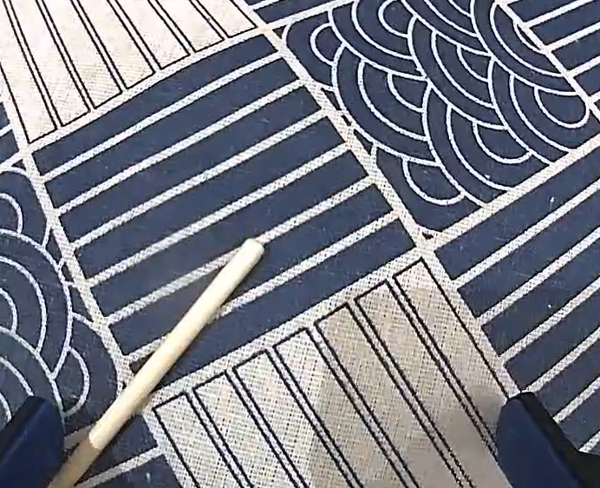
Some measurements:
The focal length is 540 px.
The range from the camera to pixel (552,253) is 12 cm.
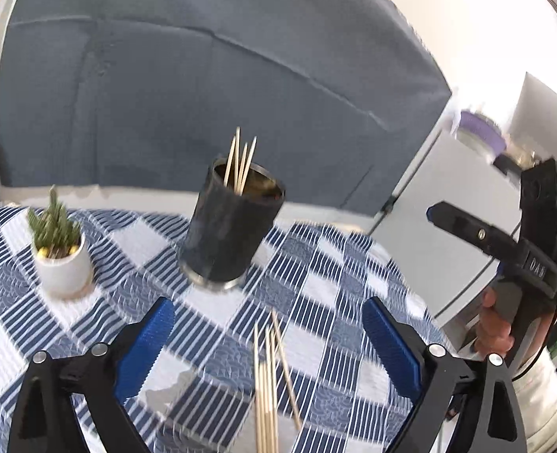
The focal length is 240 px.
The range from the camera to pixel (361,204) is 82 cm.
